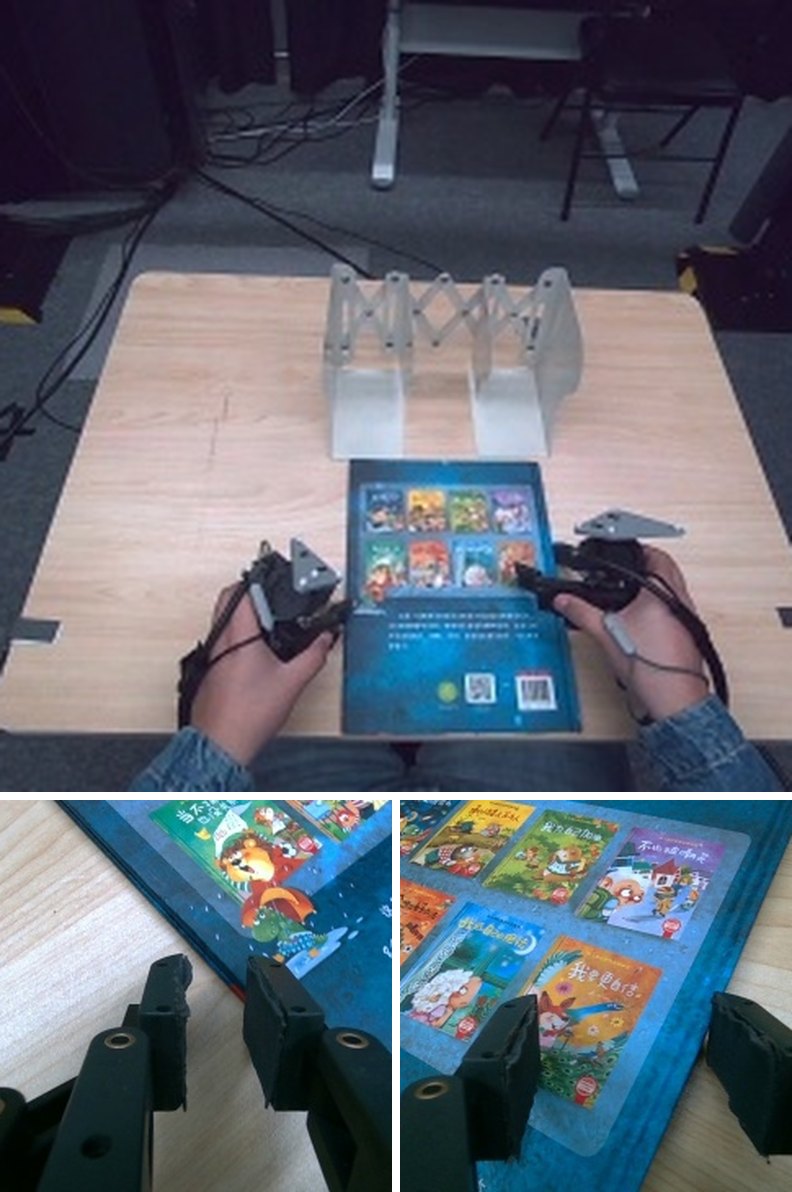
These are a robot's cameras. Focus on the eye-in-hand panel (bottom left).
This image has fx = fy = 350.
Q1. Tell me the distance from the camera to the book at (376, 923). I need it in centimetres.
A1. 11.5

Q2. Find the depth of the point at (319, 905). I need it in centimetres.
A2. 11.7

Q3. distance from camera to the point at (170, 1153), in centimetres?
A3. 9.6

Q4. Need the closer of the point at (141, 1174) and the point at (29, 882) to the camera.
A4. point at (141, 1174)

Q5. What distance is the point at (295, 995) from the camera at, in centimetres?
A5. 8.0

